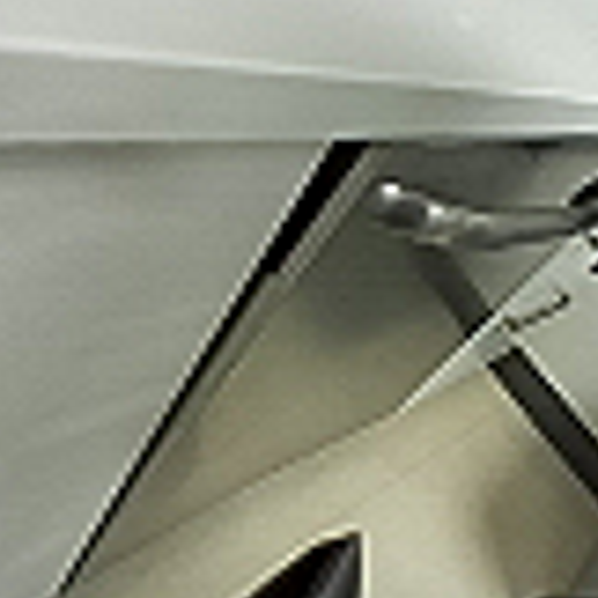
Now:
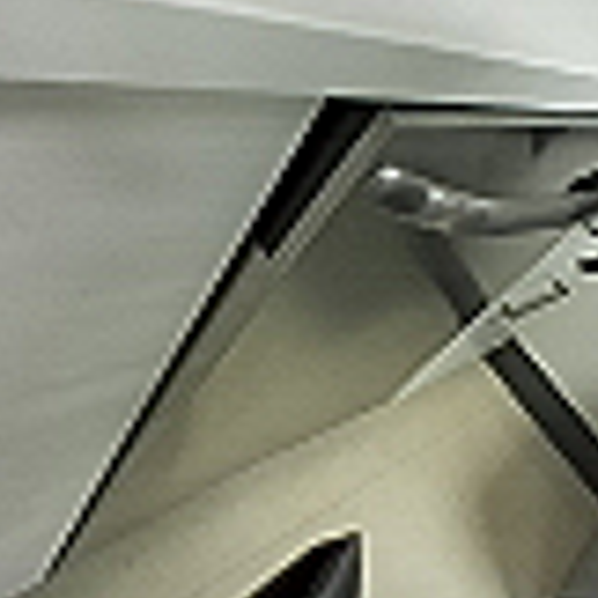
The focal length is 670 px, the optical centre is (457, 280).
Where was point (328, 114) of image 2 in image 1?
[337, 148]
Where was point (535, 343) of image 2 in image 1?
[539, 352]
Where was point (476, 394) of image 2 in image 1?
[483, 403]
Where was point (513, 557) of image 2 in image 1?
[519, 565]
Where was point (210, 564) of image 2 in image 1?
[221, 573]
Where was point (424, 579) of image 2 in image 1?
[432, 587]
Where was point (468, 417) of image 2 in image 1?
[474, 425]
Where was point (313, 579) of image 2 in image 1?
on the gripper
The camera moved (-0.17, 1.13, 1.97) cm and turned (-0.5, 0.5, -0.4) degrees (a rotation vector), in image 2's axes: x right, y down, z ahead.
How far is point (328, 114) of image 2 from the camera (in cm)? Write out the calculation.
In image 1: (337, 148)
Lens distortion: small
Corrected for the turn = (337, 148) rotated by (0.5, -0.5, 0.4) degrees = (332, 141)
Shift in y = 141 - 114 = 27 px
Pixels from centre = 141 - 280 = -139 px
Depth = (focal length * move down - pixels from centre * move ahead) / shift = (670 * 1.13 - (-139) * 1.97) / 27 = (757.1 - (-273.83)) / 27 = 1030.93 / 27 = 38.2 cm
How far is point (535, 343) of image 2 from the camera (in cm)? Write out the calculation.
In image 1: (539, 352)
Lens distortion: small
Corrected for the turn = (539, 352) rotated by (0.5, -0.5, 0.4) degrees = (533, 347)
Shift in y = 347 - 343 = 4 px, too small to triangulate
Estimated depth ~ 162.4 cm
